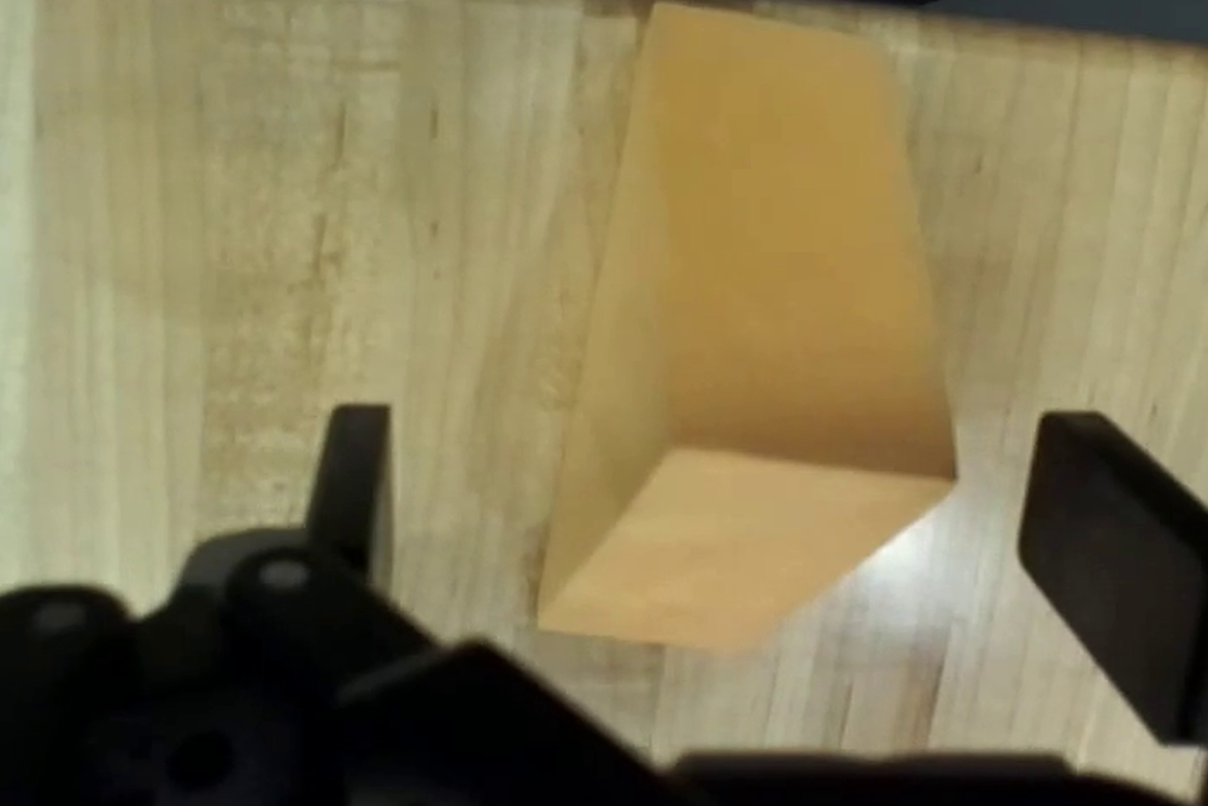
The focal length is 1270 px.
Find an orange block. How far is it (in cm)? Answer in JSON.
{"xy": [755, 461], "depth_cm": 15.1}
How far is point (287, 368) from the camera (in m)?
0.195
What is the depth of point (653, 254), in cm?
16.8
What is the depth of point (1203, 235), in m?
0.204
